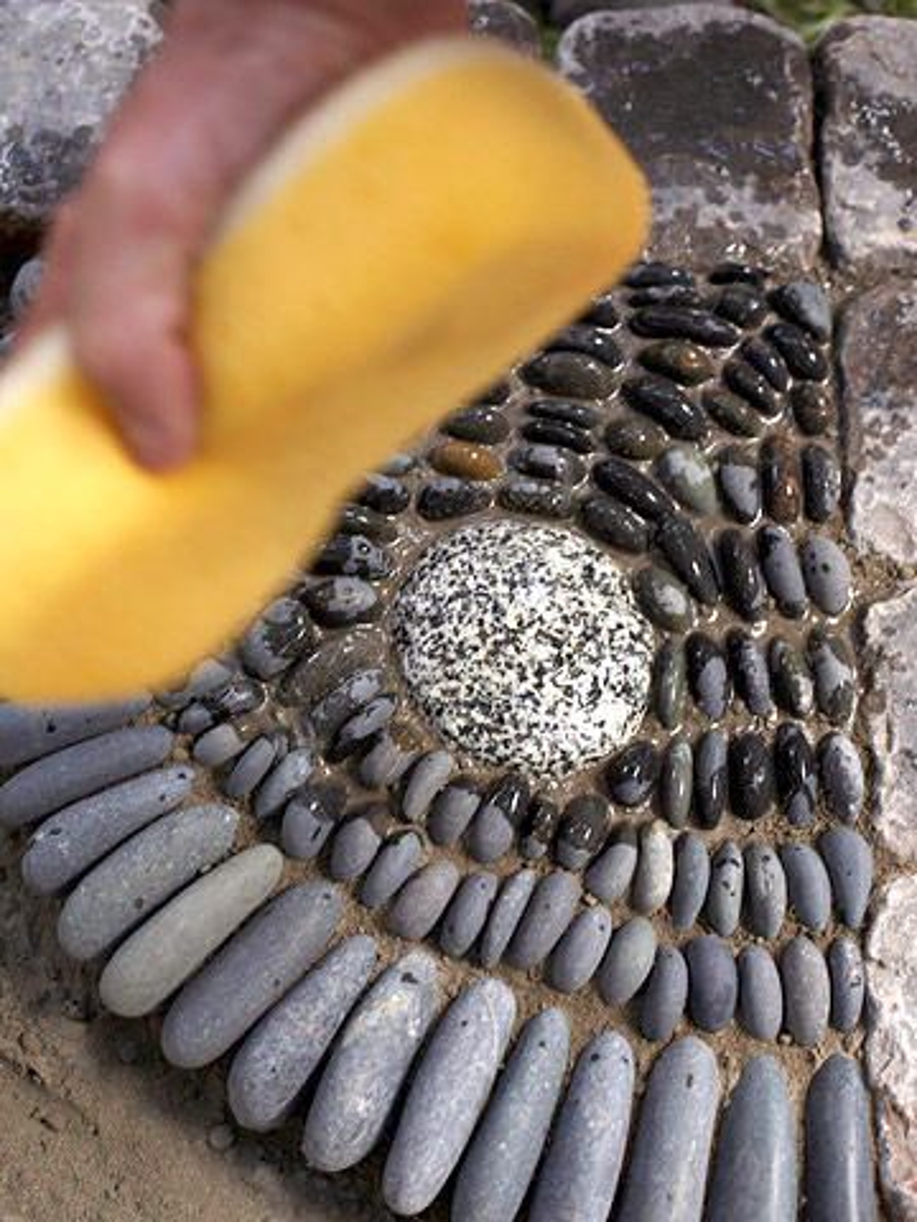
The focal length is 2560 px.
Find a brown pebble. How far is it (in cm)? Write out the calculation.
Location: (467, 462)
Edges: (431, 454), (503, 467)
Apparent span = sqrt((503 - 431)**2 + (467 - 454)**2) = 73 px
Actual span ~ 3.1 cm
Distance from the camera = focal length * actual span / apparent span = 2560 * 3.1 / 73 = 108.7 cm
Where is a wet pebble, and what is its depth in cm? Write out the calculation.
Location: (370, 1065)
Edges: (319, 1169), (426, 955)
Apparent span = sqrt((426 - 319)**2 + (1169 - 955)**2) = 239 px
Actual span ~ 9.2 cm
Distance from the camera = focal length * actual span / apparent span = 2560 * 9.2 / 239 = 98.5 cm
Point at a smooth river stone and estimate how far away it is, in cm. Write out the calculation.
Location: (447, 1095)
Edges: (396, 1213), (497, 981)
Apparent span = sqrt((497 - 396)**2 + (1213 - 981)**2) = 253 px
Actual span ~ 9.7 cm
Distance from the camera = focal length * actual span / apparent span = 2560 * 9.7 / 253 = 98.2 cm
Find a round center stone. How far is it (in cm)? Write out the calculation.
Location: (523, 647)
Edges: (424, 556), (625, 739)
Apparent span = sqrt((625 - 424)**2 + (739 - 556)**2) = 272 px
Actual span ~ 11.1 cm
Distance from the camera = focal length * actual span / apparent span = 2560 * 11.1 / 272 = 104.5 cm
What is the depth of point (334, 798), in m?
1.029
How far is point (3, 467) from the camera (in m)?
0.644
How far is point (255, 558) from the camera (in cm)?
66.3
